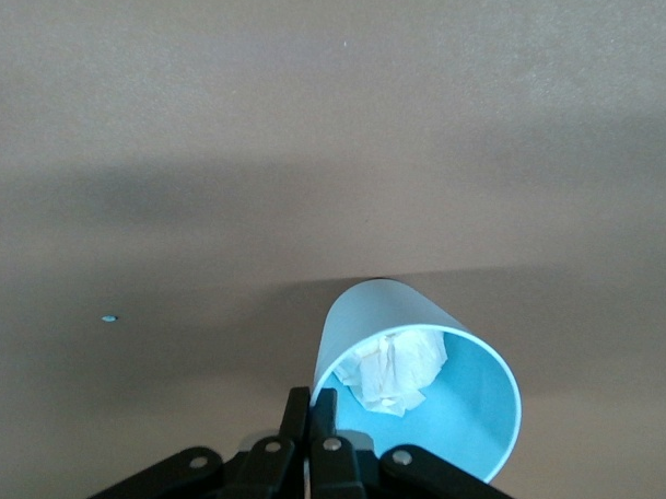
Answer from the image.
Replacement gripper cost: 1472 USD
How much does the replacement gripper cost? The replacement gripper costs 1472 USD.
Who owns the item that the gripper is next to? I can't tell who owns it from the photo.
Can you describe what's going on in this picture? A black gripper at the bottom of the view is at the rim of a light blue cup tilted toward the camera. Inside the cup is a crumpled white piece of something like tissue. The surface around it is mostly bare, apart from a tiny bluish speck off to the left.
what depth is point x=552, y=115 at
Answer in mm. ~188 mm
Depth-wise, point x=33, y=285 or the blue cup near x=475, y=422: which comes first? the blue cup near x=475, y=422
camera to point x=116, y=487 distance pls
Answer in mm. ~100 mm
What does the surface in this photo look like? It is a plain, smooth grayish-brown surface with soft shadows across it.
